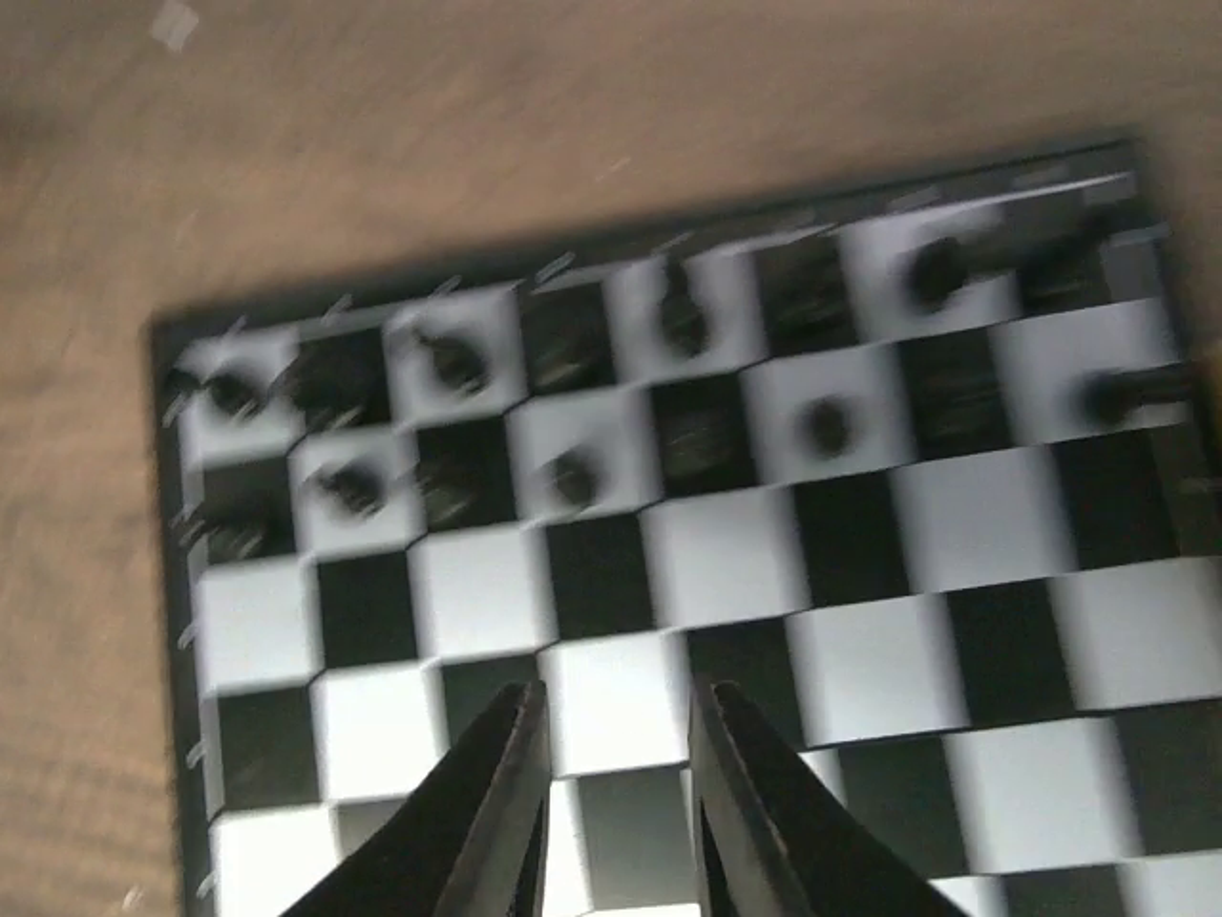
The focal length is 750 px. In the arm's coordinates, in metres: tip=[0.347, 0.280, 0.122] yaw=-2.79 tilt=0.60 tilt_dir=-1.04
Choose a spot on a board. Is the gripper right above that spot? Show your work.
Board: at (917, 516)
Where the gripper would land: (664, 652)
Offset right in the image: about 0.062 m
Offset up in the image: about 0.034 m
Image right, in the arm's axes = (cos(yaw), sin(yaw)) = (cos(-2.79), sin(-2.79)) = (-0.939, -0.344)
Image up, in the arm's axes = (-sin(yaw), cos(yaw)) = (0.344, -0.939)
Move = offset right * image right + offset up * image up = 0.062 * (-0.939, -0.344) + 0.034 * (0.344, -0.939) = (-0.047, -0.053) m
Target = tip + move = (0.347, 0.280) + (-0.047, -0.053) = (0.300, 0.227) m
Length of the move = sqrt((-0.047)^2 + (-0.053)^2) = 0.071 m
Lined up (within 0.02 m)? 0.071 >= 0.02, so no
